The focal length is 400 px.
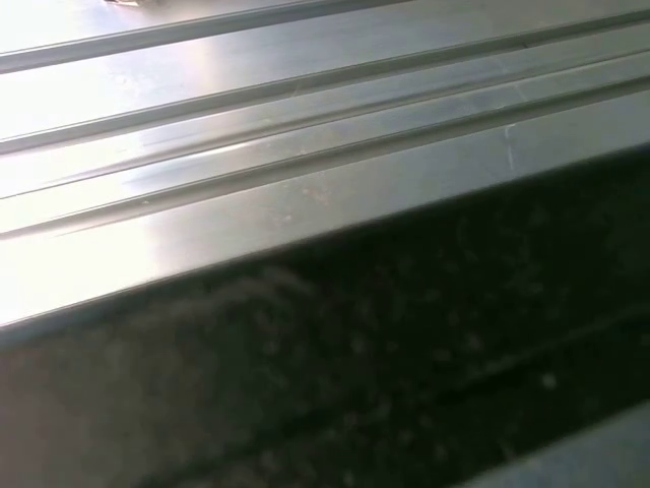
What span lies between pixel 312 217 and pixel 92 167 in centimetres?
10.5

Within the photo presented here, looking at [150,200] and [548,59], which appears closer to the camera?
[150,200]

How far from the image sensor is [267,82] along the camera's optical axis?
20.1 centimetres

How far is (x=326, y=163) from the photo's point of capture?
0.202 m

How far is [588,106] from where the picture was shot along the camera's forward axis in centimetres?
22.7

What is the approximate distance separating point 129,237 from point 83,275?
0.026 m

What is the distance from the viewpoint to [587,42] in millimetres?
232

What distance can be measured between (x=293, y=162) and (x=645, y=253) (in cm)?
19.0

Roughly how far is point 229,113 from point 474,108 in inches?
5.13

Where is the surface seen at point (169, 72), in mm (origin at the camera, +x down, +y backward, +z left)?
(-85, -194, 76)

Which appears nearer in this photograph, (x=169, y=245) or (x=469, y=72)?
(x=169, y=245)

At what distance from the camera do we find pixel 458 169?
0.211 m

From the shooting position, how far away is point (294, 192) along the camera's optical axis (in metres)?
0.198

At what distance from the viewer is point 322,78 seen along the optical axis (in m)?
0.205

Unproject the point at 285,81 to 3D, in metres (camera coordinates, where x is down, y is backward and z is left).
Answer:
(-0.084, -0.202, 0.020)

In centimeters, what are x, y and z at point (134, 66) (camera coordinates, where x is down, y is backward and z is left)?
(-8.7, -19.2, 9.2)

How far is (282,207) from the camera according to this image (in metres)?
0.197

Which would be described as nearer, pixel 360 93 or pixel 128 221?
pixel 128 221

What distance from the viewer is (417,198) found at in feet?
0.676

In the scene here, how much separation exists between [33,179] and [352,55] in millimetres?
166

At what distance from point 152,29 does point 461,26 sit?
16.3cm
